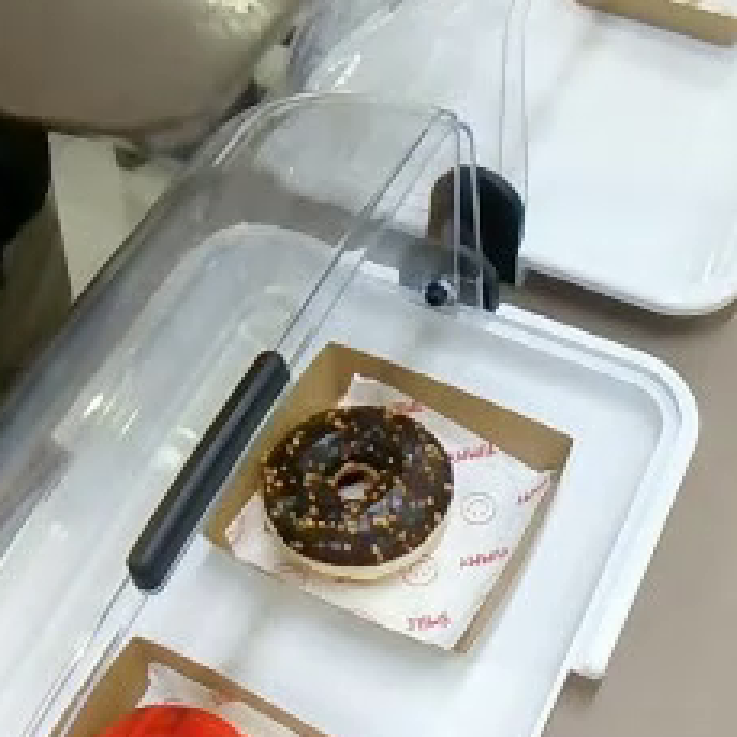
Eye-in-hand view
**How far is the chocolate donut at 358,487 from where the picture was taken?
A. 32.5 inches
B. 22.2 inches**
B.

**Hey, how wide's the chocolate donut at 358,487?
A. 2.6 inches
B. 3.6 inches**
B.

